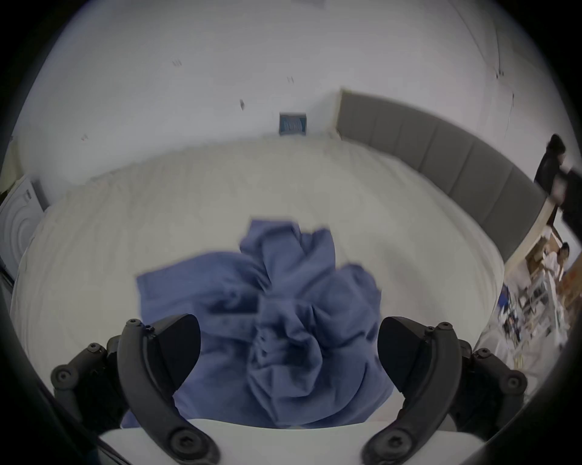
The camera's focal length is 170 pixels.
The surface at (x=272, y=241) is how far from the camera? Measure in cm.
25.5 centimeters
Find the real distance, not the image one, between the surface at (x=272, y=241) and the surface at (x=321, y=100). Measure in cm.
106.6 centimeters
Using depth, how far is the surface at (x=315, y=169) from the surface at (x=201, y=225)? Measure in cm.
36.9 centimeters
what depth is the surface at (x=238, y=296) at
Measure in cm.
20.7 centimeters
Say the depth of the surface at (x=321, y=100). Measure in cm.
86.7 centimeters
